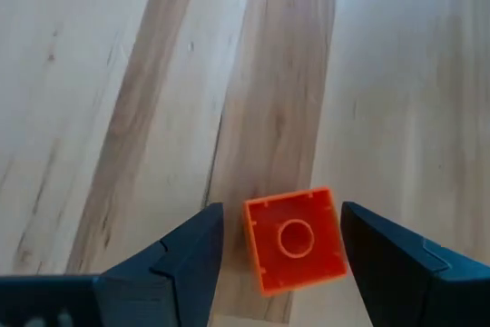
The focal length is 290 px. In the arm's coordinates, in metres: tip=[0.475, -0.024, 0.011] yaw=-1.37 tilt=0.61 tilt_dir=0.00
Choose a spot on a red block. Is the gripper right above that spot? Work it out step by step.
Red block: at (293, 240)
Spot straight below the gripper: (286, 215)
Error right in the picture ≈ 0.002 m
Error up in the picture ≈ -0.009 m
Picture right, in the arm's axes = (cos(yaw), sin(yaw)) = (cos(-1.37), sin(-1.37)) = (0.199, -0.980)
Picture up, in the arm's axes = (-sin(yaw), cos(yaw)) = (0.980, 0.199)
Move = error right × picture right + error up × picture up = 0.002 × (0.199, -0.980) + (-0.009) × (0.980, 0.199) = (-0.008, -0.004) m
Target = tip + move = (0.475, -0.024) + (-0.008, -0.004) = (0.467, -0.028) m
Length of the move = √((-0.008)² + (-0.004)²) = 0.009 m
Lined up (within 0.02 m)? 0.009 < 0.02, so yes
